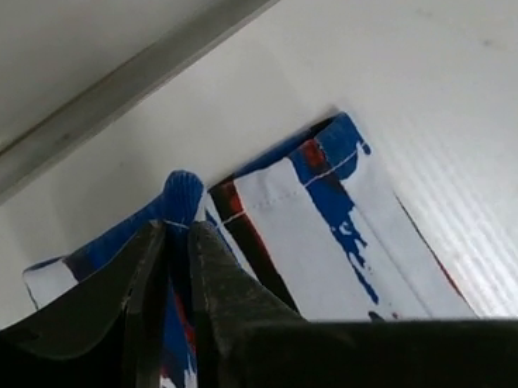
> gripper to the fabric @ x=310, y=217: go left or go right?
Right
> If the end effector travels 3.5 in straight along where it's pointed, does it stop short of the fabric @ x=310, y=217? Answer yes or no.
No
